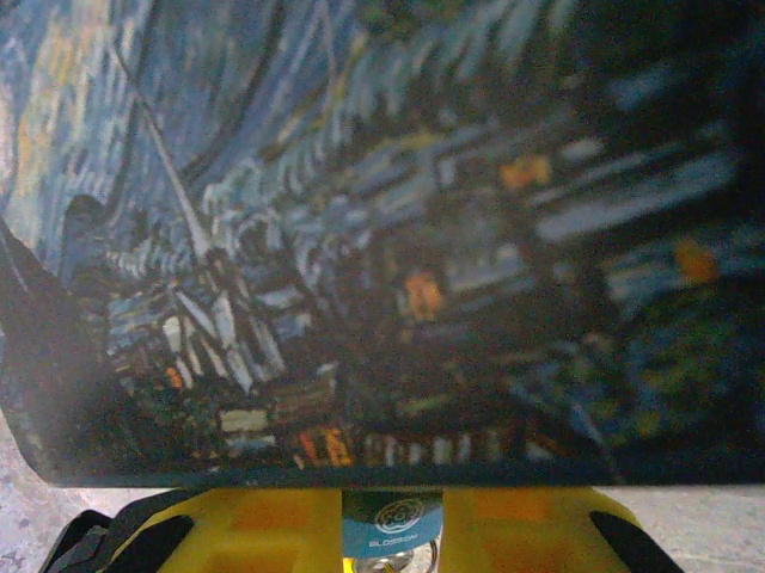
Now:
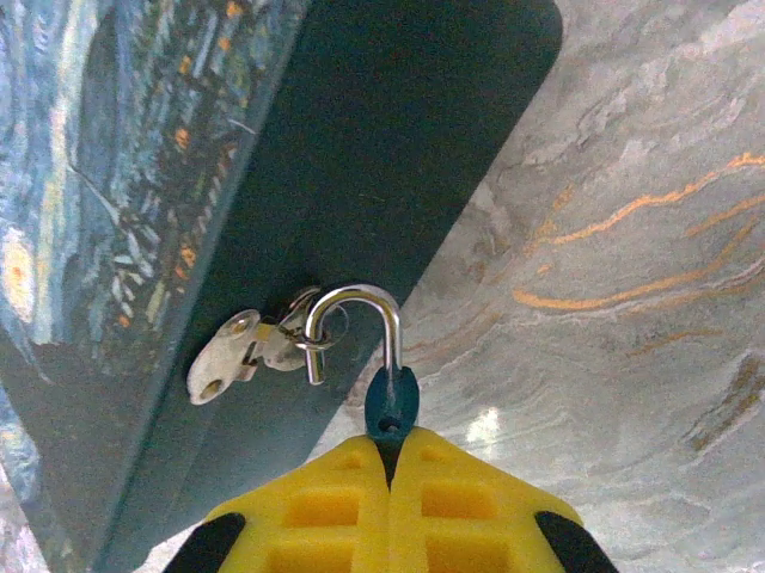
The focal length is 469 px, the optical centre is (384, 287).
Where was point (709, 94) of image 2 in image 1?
out of view
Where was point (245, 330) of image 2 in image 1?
moved
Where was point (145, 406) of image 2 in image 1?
moved
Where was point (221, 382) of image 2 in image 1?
moved
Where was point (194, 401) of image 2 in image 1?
moved
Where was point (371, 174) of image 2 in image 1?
out of view
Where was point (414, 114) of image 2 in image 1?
out of view
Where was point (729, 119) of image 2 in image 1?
out of view
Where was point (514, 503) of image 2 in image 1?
on the gripper
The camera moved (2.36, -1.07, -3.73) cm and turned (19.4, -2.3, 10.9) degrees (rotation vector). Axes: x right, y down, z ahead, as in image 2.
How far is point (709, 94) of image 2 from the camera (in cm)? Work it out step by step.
Same point in image 1: out of view, so can't triangulate
Depth by eye ≈ 9.2 cm
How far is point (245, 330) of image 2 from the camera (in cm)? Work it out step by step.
Same point in image 1: it moved, so can't triangulate
Depth by eye ≈ 8.4 cm
